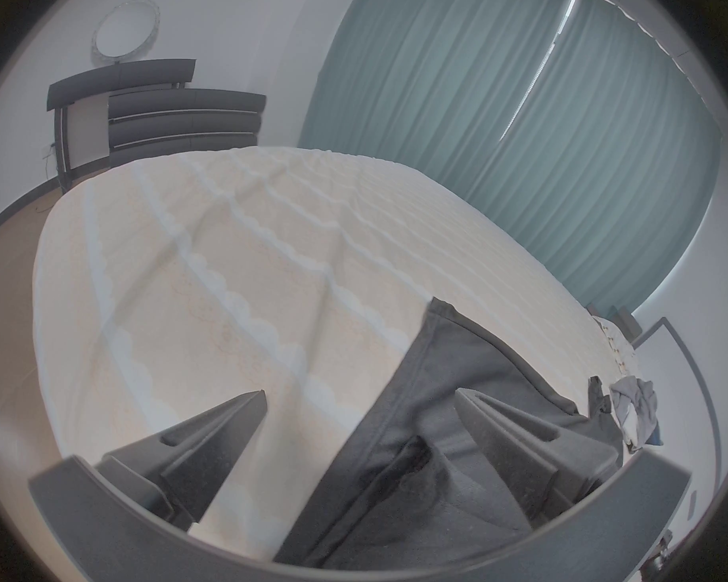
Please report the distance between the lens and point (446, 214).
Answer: About 55.8 cm.
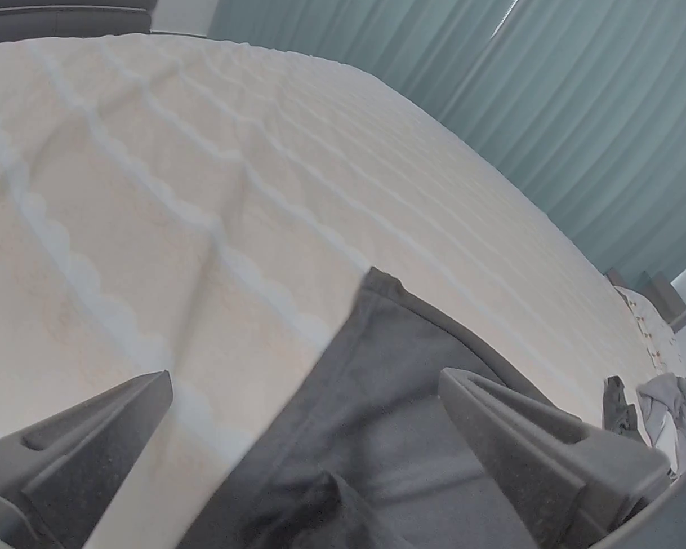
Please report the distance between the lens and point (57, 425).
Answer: About 4.5 cm.
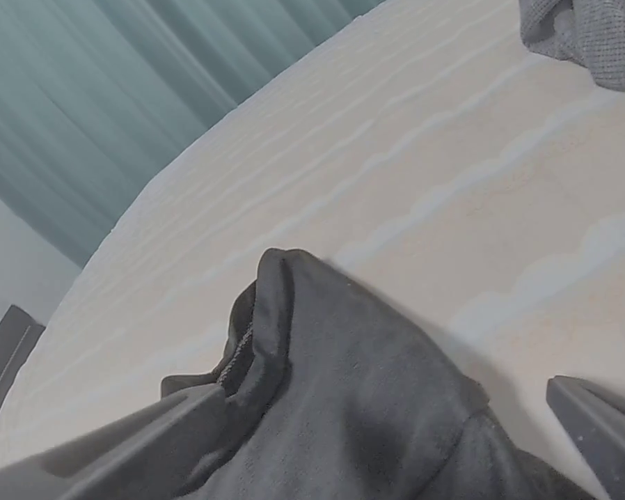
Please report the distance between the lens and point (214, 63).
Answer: About 129.3 cm.
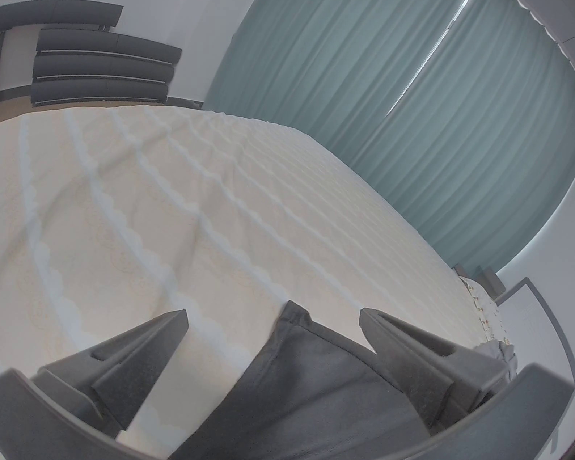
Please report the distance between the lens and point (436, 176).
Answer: About 115.4 cm.
